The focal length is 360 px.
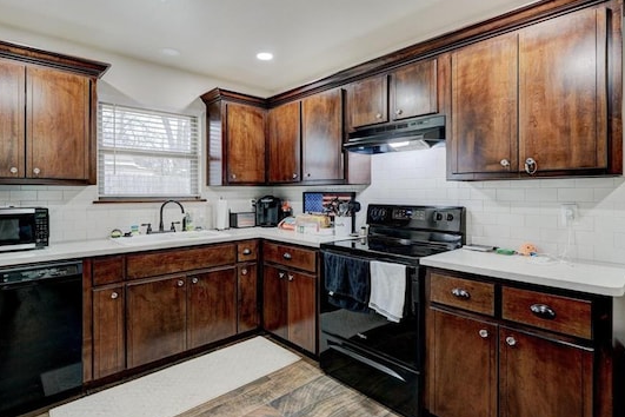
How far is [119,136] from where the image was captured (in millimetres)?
3219

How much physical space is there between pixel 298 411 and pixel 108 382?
137 centimetres

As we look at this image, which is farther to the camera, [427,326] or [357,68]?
[357,68]

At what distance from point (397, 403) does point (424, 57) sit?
2.28m

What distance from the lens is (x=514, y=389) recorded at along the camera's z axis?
1870mm

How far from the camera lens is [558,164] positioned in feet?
6.55

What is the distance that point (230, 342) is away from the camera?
3201mm

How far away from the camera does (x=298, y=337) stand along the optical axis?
3.04 meters

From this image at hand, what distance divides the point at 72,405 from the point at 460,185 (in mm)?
3014

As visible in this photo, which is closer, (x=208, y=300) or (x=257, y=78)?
(x=208, y=300)

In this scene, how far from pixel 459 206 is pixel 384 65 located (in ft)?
3.95

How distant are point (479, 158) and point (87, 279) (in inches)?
105

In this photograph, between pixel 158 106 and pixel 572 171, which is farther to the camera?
pixel 158 106

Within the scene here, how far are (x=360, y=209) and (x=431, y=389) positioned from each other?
1.60 metres

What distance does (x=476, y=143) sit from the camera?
2296 mm

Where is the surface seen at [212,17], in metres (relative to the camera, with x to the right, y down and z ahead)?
(-0.72, -1.38, 2.51)

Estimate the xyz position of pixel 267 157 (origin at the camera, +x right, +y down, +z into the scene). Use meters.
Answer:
(-0.50, -0.56, 3.89)

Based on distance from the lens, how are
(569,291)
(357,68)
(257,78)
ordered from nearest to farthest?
(569,291), (357,68), (257,78)

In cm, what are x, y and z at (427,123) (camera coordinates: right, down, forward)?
(78, -59, 249)

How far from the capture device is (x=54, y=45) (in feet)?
8.98

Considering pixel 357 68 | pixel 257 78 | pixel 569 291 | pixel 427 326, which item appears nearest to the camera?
pixel 569 291

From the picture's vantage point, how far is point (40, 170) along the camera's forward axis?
95.8 inches

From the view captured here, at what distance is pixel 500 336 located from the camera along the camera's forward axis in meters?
1.91
